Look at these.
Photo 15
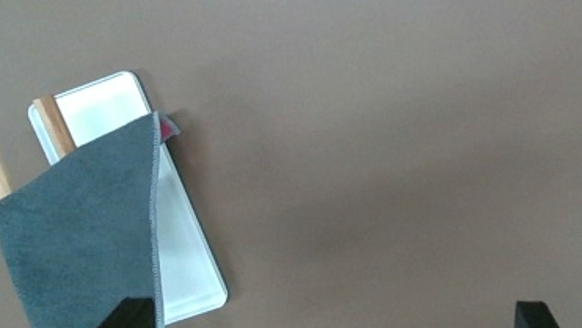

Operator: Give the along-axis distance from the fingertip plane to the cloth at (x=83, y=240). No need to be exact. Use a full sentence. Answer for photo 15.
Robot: Only counting the approach direction, the cloth at (x=83, y=240) is forward of the fingertip plane by 28 centimeters.
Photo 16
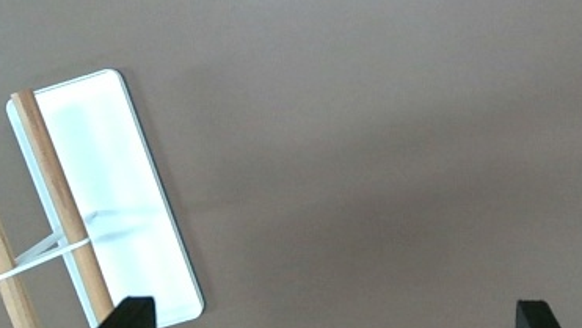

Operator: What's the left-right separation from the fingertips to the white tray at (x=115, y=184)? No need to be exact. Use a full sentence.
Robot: The left/right gap between the gripper fingers and the white tray at (x=115, y=184) measures 23 centimeters to the left.
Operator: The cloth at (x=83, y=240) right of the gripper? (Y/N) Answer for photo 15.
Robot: N
